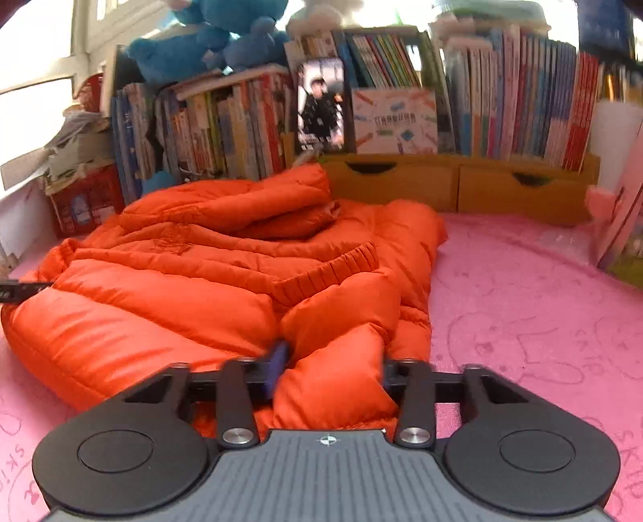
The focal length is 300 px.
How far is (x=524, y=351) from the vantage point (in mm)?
172

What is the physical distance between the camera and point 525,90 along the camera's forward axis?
12.14 inches

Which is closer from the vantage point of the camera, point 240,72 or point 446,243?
point 446,243

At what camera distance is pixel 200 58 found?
38.8 cm

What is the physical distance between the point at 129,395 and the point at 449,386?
0.094 meters

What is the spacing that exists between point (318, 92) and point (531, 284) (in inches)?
14.99

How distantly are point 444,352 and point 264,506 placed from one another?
171 millimetres

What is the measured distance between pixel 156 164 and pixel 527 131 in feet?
2.032

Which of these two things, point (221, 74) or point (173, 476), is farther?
point (221, 74)

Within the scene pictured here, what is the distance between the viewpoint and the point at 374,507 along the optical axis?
0.125 ft

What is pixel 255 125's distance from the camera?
1.428 ft

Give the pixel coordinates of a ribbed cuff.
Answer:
(326, 273)

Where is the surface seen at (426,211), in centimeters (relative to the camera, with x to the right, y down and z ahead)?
(9.0, -6.1, 26.2)

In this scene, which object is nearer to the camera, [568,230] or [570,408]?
[570,408]

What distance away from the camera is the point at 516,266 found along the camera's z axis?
26.7cm

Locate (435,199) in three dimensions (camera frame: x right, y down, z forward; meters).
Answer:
(0.149, -0.108, 0.393)

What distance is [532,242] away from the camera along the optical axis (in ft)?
0.997

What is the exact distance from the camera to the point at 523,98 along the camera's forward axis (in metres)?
0.316
